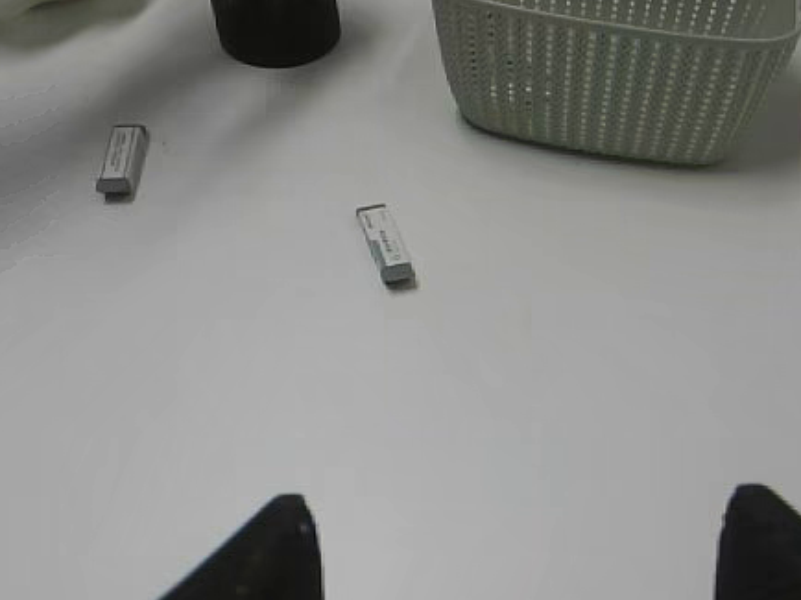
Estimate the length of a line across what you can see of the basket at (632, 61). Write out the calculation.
Real size ~ 18.6 cm
Edge pixels: (443, 64), (785, 64)
Size in the image = 785 - 443 = 342 px
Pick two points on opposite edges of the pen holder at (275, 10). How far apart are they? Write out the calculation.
Real size ~ 7.4 cm
Edge pixels: (216, 16), (338, 16)
Size in the image = 338 - 216 = 122 px
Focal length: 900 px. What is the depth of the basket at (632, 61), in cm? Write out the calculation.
Distance = focal length * real size / size in the image = 900 * 18.6 / 342 = 48.9 cm
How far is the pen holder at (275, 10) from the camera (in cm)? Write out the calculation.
Distance = focal length * real size / size in the image = 900 * 7.4 / 122 = 54.6 cm
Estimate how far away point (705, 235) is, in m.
0.500
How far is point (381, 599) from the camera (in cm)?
35.8
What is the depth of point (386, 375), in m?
0.426
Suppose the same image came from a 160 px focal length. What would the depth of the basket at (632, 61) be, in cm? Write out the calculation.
Distance = focal length * real size / size in the image = 160 * 18.6 / 342 = 8.7 cm
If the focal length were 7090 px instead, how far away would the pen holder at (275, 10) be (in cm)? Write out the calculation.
Distance = focal length * real size / size in the image = 7090 * 7.4 / 122 = 430.0 cm
